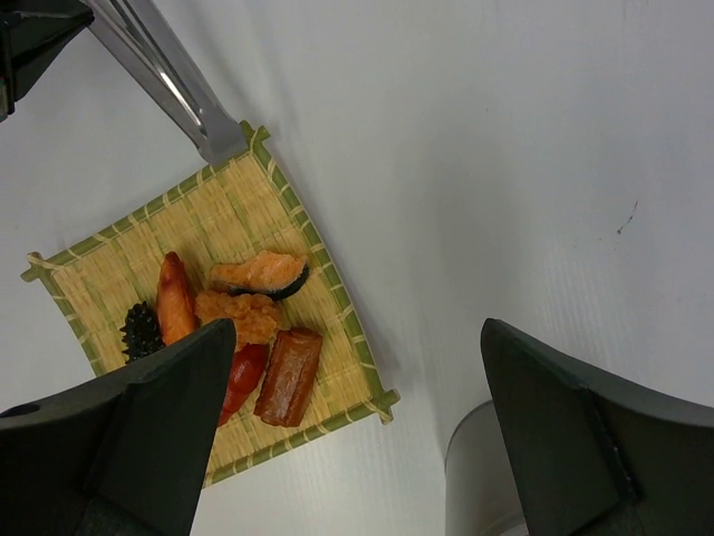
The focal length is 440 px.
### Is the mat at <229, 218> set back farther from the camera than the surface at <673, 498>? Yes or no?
Yes

